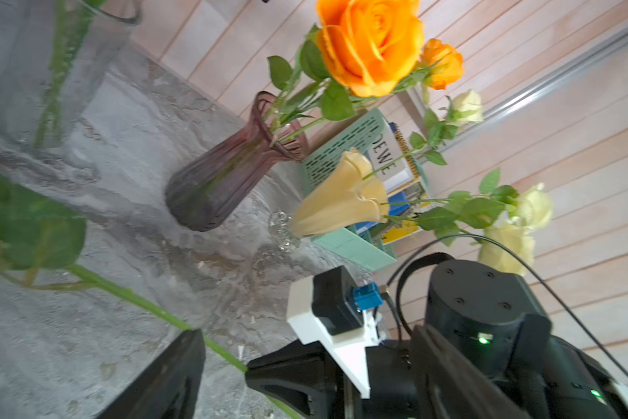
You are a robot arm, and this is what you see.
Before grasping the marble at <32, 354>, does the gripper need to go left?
Yep

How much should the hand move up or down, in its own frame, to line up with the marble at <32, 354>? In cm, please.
Down 14.3 cm

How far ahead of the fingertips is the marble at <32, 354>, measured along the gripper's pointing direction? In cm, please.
8.4 cm

